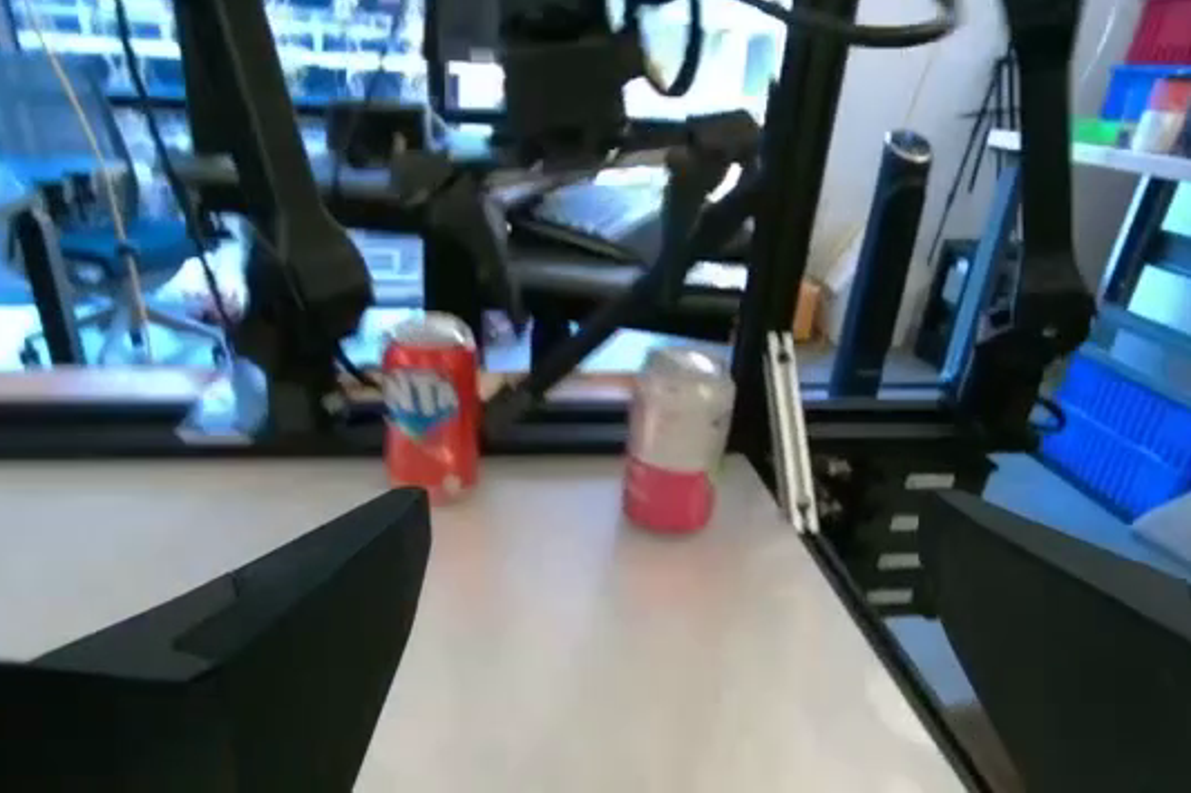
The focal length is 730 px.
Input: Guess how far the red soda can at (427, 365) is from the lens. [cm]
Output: 47.5 centimeters
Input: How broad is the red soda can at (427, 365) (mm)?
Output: 62 millimeters
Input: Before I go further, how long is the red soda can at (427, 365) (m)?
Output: 0.132 meters
